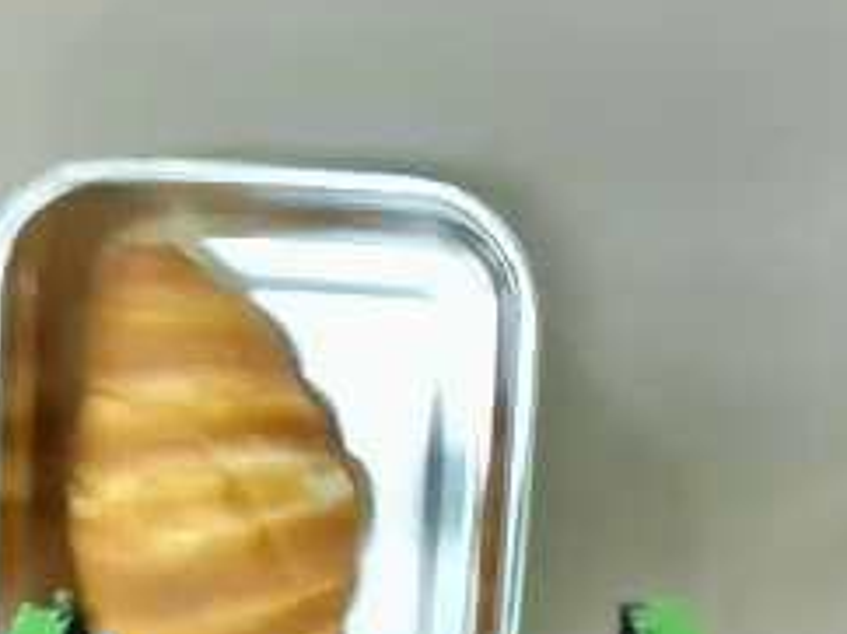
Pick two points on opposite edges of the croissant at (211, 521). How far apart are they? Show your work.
Actual size ≈ 7.3 cm
Edge pixels: (68, 521), (365, 521)
Size in pixels = 365 - 68 = 297 px
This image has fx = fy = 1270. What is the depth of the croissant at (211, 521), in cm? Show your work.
Distance from the camera = focal length * actual size / size in pixels = 1270 * 7.3 / 297 = 31.2 cm
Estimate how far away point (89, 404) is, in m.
0.31
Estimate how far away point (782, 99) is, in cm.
30.0
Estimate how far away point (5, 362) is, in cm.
29.6
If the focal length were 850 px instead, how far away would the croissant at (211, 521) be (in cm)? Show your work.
Distance from the camera = focal length * actual size / size in pixels = 850 * 7.3 / 297 = 20.9 cm
